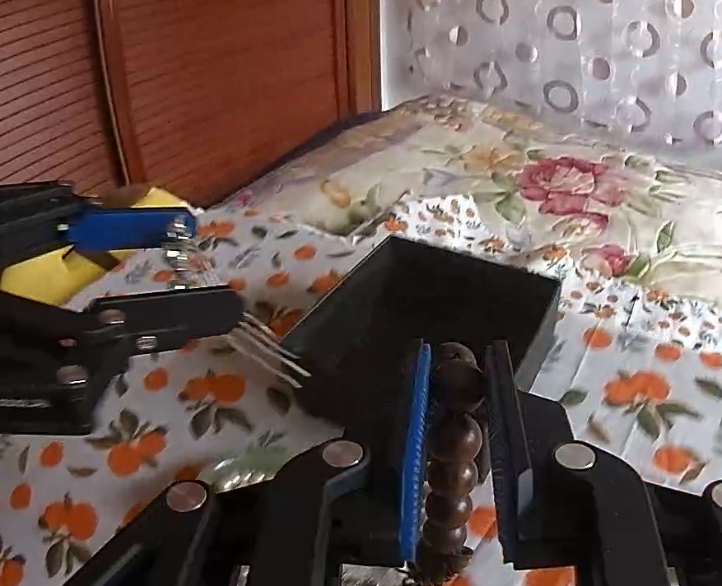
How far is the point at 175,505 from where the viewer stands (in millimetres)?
73

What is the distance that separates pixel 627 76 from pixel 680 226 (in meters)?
1.129

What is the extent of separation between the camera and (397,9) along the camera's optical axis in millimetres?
2101

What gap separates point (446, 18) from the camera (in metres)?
1.993

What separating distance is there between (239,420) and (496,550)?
17.2cm

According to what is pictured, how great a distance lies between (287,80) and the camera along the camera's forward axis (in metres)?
1.207

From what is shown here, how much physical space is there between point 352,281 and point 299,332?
2.22 inches

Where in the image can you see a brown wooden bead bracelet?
(456, 444)

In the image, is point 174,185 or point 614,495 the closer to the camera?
point 614,495

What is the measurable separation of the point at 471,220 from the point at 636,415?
723mm

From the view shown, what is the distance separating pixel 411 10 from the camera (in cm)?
206.3

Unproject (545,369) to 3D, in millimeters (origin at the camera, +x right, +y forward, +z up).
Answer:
(119, 316, -52)

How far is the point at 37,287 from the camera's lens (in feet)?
1.762

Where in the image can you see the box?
(426,327)

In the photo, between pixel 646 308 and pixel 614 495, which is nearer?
pixel 614 495

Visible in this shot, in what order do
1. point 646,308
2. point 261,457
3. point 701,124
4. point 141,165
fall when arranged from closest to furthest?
point 261,457, point 646,308, point 141,165, point 701,124

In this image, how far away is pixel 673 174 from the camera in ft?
3.484

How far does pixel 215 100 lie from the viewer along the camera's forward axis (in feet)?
3.445

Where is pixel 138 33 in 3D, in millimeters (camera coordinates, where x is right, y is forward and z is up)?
(-456, 825, 476)
